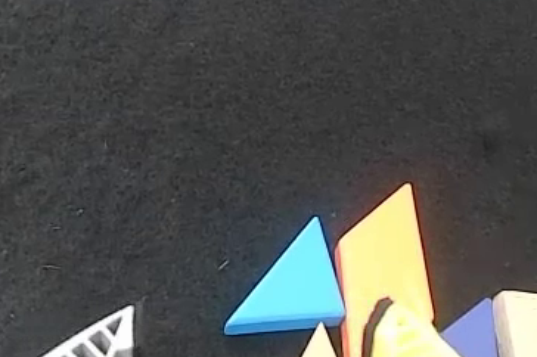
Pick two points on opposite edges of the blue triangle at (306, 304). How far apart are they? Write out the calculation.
True size ≈ 2.3 cm
Edges: (267, 272), (332, 325)
Size in pixels = sqrt((332 - 267)^2 + (325 - 272)^2) = 84 px
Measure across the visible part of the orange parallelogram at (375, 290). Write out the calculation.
True size ≈ 2.6 cm
Edges: (342, 293), (430, 286)
Size in pixels = sqrt((430 - 342)^2 + (293 - 286)^2) = 88 px
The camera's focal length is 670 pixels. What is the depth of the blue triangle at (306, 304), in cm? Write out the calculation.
Distance from the camera = focal length * true size / size in pixels = 670 * 2.3 / 84 = 18.3 cm
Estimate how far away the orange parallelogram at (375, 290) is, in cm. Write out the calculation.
Distance from the camera = focal length * true size / size in pixels = 670 * 2.6 / 88 = 19.8 cm
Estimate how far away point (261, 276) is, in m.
0.202
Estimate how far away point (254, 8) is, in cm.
26.3
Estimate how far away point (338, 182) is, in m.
0.222
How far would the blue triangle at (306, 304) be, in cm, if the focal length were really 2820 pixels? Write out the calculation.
Distance from the camera = focal length * true size / size in pixels = 2820 * 2.3 / 84 = 77.2 cm
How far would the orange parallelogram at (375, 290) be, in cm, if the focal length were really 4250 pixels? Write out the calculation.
Distance from the camera = focal length * true size / size in pixels = 4250 * 2.6 / 88 = 125.6 cm
